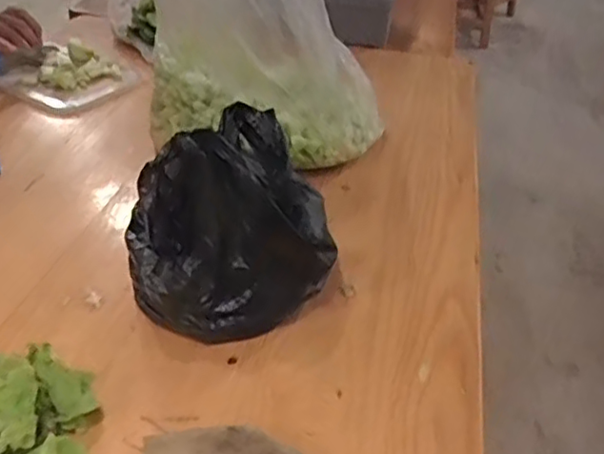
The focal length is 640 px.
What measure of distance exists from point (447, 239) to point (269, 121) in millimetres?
178

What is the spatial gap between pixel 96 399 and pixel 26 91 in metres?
0.459

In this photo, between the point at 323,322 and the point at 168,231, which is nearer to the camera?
the point at 168,231

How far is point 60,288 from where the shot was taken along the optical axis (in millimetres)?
474

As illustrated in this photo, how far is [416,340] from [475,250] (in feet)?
0.365

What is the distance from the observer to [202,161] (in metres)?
0.388

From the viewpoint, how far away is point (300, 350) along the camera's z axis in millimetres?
433

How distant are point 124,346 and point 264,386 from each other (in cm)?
9.9

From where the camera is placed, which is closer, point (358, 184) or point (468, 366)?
point (468, 366)

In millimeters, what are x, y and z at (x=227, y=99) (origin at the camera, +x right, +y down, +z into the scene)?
(-66, -113, 569)

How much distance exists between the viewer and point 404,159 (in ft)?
2.162

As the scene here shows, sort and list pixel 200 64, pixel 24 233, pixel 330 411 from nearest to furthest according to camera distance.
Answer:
1. pixel 330 411
2. pixel 24 233
3. pixel 200 64

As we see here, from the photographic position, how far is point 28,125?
0.663 meters

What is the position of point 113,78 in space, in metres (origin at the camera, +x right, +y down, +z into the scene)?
(-0.225, -0.177, 0.769)

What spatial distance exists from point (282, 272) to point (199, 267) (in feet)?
0.177

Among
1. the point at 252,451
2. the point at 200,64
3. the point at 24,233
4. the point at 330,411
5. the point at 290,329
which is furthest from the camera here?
the point at 200,64

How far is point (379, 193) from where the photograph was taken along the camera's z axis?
595mm

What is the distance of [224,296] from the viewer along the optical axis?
16.41 inches

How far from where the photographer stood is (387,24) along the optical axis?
91.0cm

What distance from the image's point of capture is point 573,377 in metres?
1.460

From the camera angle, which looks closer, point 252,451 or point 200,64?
point 252,451

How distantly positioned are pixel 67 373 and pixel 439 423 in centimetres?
23.1

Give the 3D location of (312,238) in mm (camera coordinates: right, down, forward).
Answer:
(7, 8, 429)
